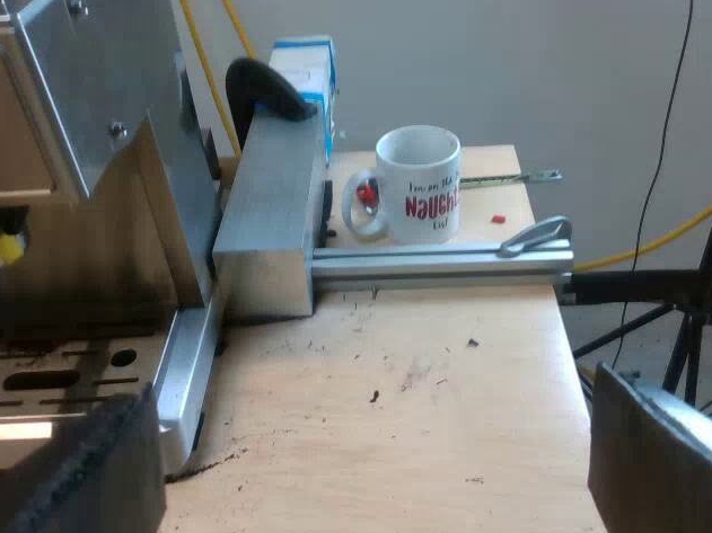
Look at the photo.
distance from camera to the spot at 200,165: 58.5cm
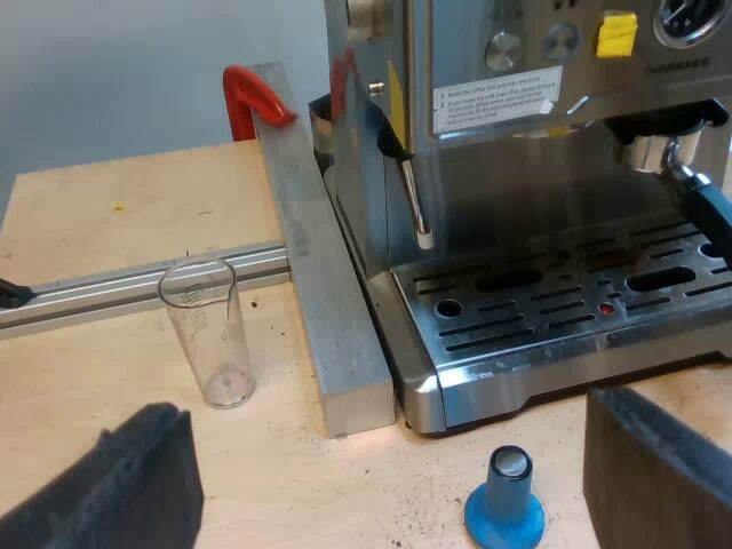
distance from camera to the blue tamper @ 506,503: 41.1cm
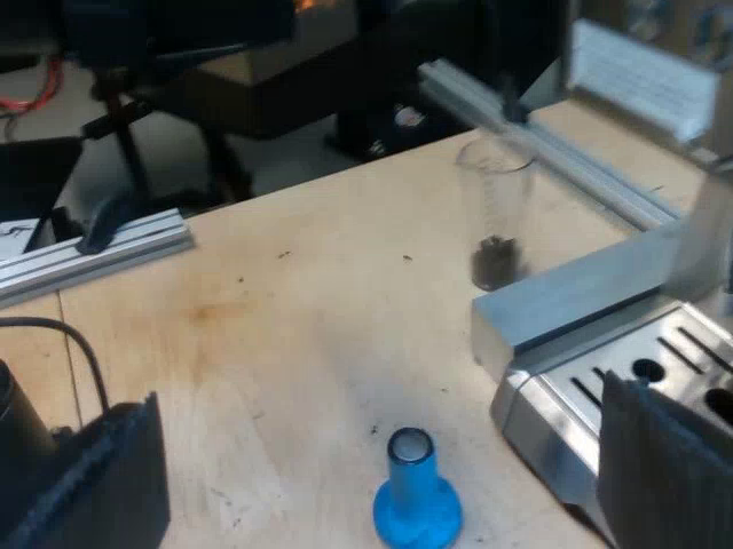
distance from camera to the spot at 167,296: 57.5cm
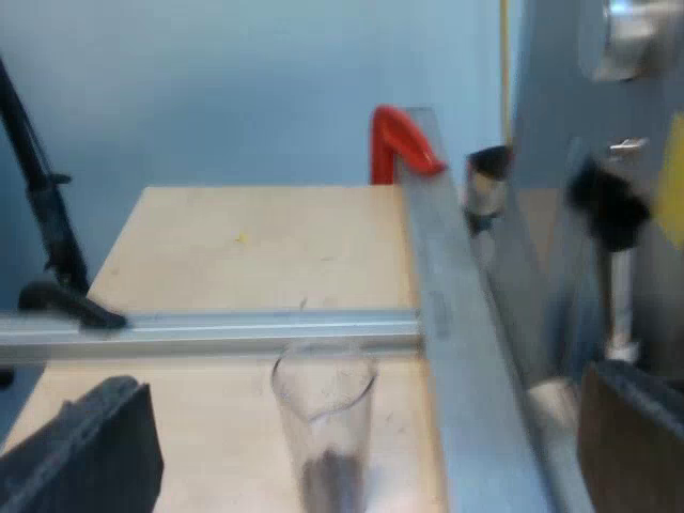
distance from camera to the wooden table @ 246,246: 60.7cm
